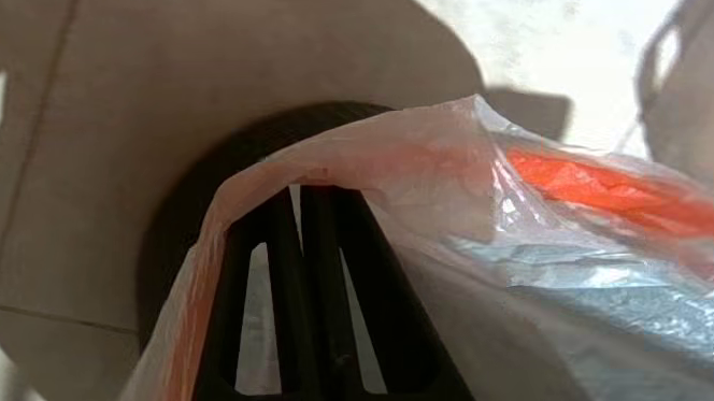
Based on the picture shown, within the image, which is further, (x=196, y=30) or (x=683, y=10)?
(x=683, y=10)

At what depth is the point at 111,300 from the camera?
35.4 centimetres

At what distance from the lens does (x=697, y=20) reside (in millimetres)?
407

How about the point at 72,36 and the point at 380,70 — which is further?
the point at 380,70

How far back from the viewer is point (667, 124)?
17.02 inches

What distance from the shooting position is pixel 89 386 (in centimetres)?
37.4

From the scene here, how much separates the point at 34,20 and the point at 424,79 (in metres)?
0.188

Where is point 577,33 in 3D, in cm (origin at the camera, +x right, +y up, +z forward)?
(10.9, 8.5, 38.4)

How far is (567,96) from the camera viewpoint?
1.312ft

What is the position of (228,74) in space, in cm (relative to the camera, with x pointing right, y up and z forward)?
(-6.1, 5.9, 32.4)

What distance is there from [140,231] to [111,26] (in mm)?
104

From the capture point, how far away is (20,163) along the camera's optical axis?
1.001ft

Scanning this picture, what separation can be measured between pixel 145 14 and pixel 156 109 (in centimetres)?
4.4

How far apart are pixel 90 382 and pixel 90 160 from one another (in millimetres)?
135

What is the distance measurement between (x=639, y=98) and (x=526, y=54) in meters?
0.079

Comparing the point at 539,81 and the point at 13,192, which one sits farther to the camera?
the point at 539,81

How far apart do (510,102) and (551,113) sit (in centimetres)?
2.7

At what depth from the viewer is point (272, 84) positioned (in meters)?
0.334

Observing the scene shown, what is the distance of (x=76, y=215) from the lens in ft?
1.071

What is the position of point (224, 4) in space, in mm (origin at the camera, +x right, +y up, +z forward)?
(-60, 87, 310)

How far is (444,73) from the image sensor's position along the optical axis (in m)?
0.366
